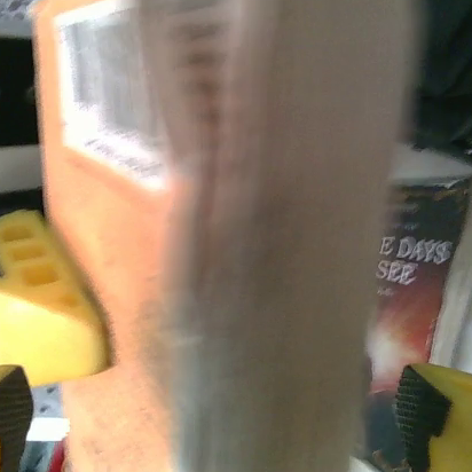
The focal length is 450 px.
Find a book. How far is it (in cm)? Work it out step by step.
Pixel: (434, 241)
Edge pixels: (371, 464), (450, 179)
Apparent span = √((450 - 371)² + (464 - 179)²) = 296 px
Physical span ≈ 21.2 cm
Depth = focal length × physical span / apparent span = 450 × 21.2 / 296 = 32.2 cm
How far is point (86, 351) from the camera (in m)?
0.115
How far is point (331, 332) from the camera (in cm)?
8.3
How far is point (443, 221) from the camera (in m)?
0.314
